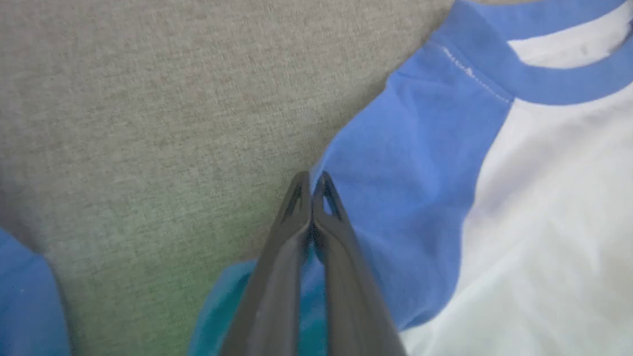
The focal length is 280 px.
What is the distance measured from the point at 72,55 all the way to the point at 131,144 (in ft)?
0.126

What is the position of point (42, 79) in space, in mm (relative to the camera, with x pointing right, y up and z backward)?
(-96, 34, -86)

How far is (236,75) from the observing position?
0.328ft

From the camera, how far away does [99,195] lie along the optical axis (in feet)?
0.296

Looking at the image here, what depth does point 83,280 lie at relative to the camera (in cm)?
8.9

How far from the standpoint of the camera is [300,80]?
0.345 ft

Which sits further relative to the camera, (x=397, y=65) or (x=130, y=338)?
(x=397, y=65)

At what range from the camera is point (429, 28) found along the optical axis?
119 millimetres

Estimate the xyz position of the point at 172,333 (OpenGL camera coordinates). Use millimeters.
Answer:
(-51, -55, -96)

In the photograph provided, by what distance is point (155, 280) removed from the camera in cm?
9.4

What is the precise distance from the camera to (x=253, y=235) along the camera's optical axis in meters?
0.102

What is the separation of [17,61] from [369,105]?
0.425ft

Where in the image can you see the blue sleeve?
(405, 192)

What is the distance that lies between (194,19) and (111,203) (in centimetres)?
7.4

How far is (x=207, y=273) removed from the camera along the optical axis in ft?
0.323

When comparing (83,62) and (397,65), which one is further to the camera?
(397,65)
